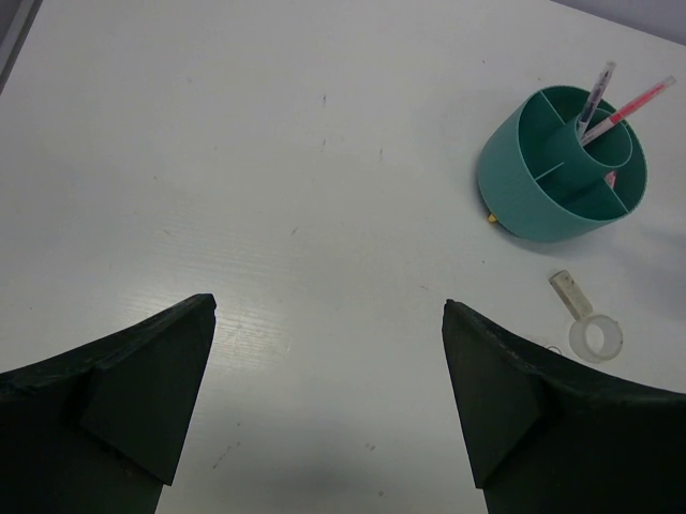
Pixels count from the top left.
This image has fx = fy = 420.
To center on the pink pen, the arm must translate right.
The axial distance from the jaws to the pink pen is 27 cm.
Looking through the camera, the teal organiser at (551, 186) is about 42 cm away.
